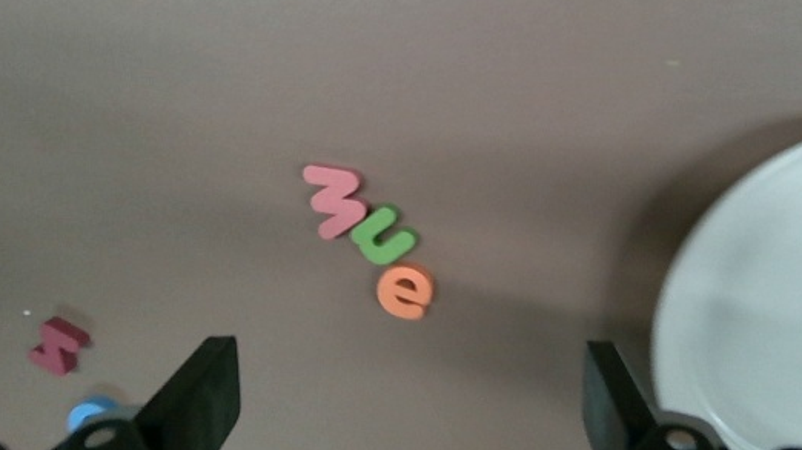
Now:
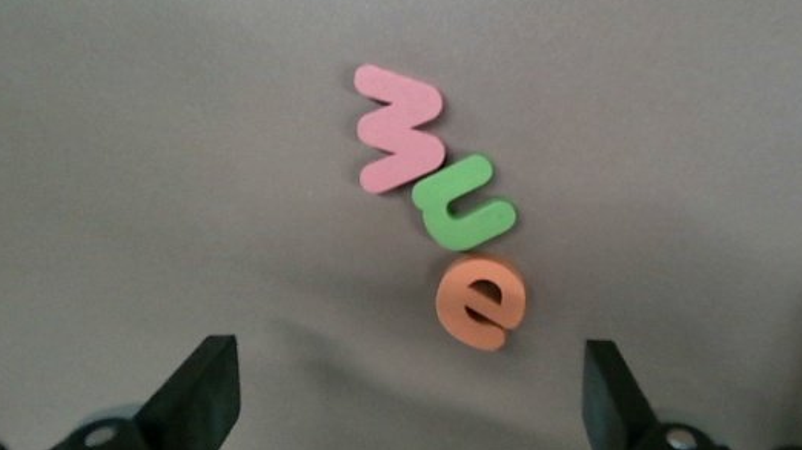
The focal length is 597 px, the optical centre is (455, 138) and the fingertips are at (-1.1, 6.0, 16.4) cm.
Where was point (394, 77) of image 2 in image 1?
[327, 170]
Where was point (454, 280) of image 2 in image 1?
[386, 281]
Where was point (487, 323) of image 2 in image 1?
[411, 303]
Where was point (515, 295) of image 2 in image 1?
[424, 285]
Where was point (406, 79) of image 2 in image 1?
[335, 170]
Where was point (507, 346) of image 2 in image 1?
[426, 315]
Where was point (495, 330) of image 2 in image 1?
[416, 307]
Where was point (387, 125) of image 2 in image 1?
[328, 199]
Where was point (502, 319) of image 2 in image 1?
[419, 299]
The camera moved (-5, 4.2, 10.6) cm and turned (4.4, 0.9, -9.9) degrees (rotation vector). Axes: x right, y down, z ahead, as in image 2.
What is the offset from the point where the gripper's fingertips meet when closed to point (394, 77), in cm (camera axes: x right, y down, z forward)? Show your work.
Same point in image 1: (327, 170)
Lens distortion: small
Corrected for the turn = (327, 170) rotated by (-4.4, -0.9, 9.9) degrees = (309, 193)
Disparity in y = 193 − 77 = 116 px
Pixels from centre = 193 − 138 = 55 px
Depth = (focal length × move down − pixels from centre × move ahead) / disparity = (597 × 4.2 − 55 × 10.6) / 116 = (2507.4 − 583) / 116 = 1924.4 / 116 = 16.6 cm
Right of the camera = (x − centre x) × depth / focal length = (394 − 455) × 16.6 / 597 = -1.7 cm
Down from the camera = (y − centre y) × depth / focal length = (77 − 138) × 16.6 / 597 = -1.7 cm
Offset = (right, down, depth) − fingertips = (-1.7, -1.7, 16.6) − (-1.1, 6.0, 16.4) = (-0.6, -7.7, 0.2) cm
Between the fingers? no
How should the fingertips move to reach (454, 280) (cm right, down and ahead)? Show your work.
Same point in image 1: (386, 281)
Lens distortion: small
Corrected for the turn = (386, 281) rotated by (-4.4, -0.9, 9.9) degrees = (347, 315)
Disparity in x = 347 − 454 = -107 px
Pixels from centre = 347 − 455 = -108 px
Depth = (focal length × move right − pixels from centre × move ahead) / disparity = (597 × (-5) − (-108) × 10.6) / (-107) = (-2985 − (-1144.8)) / (-107) = -1840.2 / (-107) = 17.2 cm
Right of the camera = (x − centre x) × depth / focal length = (454 − 455) × 17.2 / 597 = 0.0 cm
Down from the camera = (y − centre y) × depth / focal length = (280 − 138) × 17.2 / 597 = 4.1 cm
Offset = (right, down, depth) − fingertips = (0.0, 4.1, 17.2) − (-1.1, 6.0, 16.4) = (1.1, -1.9, 0.8) cm
Between the fingers? maybe
